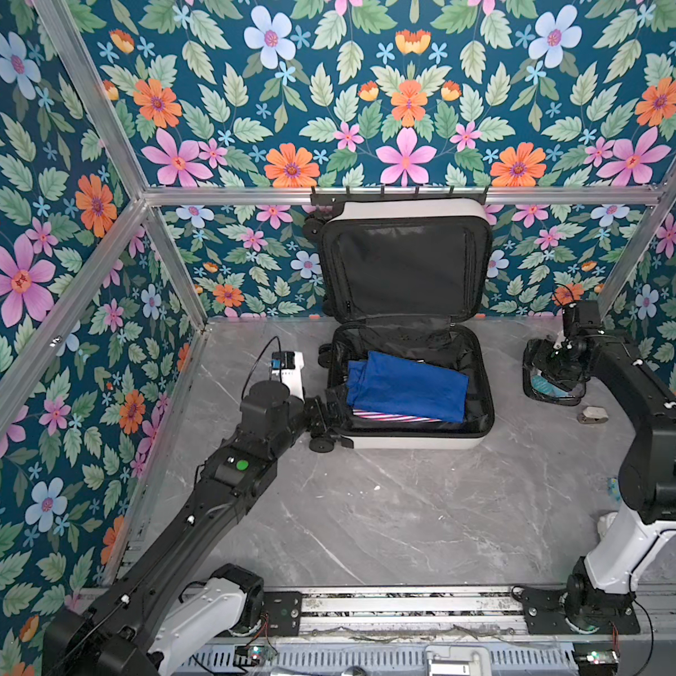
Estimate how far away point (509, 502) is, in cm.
88.6
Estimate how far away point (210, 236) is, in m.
1.04
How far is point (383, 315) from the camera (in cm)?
108.4
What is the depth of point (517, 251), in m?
1.08
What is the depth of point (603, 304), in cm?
119.0
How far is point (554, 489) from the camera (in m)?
0.91
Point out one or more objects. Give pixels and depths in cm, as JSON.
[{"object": "small grey white box", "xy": [590, 415], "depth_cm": 98.3}]
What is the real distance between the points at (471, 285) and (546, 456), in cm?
43.5
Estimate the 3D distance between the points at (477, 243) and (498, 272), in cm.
28.4
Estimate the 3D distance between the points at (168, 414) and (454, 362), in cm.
75.8
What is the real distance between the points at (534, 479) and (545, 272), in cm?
56.5
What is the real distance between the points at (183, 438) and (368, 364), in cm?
47.3
